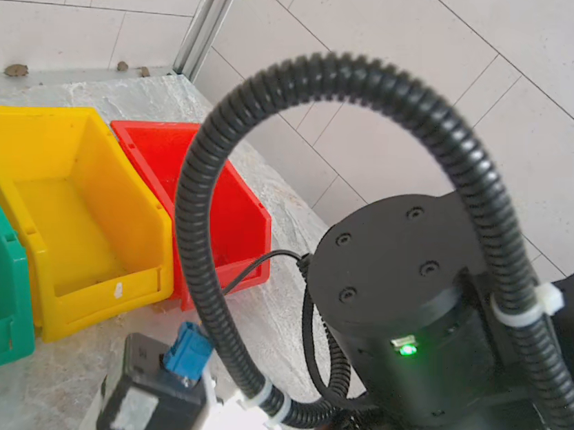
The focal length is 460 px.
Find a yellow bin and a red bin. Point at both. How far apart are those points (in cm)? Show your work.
Yellow bin: at (89, 220), depth ≈ 44.7 cm
Red bin: at (246, 220), depth ≈ 48.8 cm
Difference across the image ≈ 14.9 cm
Depth difference = 48.8 - 44.7 = 4.1 cm
Distance = √(difference across the image² + depth difference²) = √(14.9² + 4.1²) = 15.5 cm
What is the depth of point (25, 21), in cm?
51.7
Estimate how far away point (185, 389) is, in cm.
16.2
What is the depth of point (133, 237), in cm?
42.1
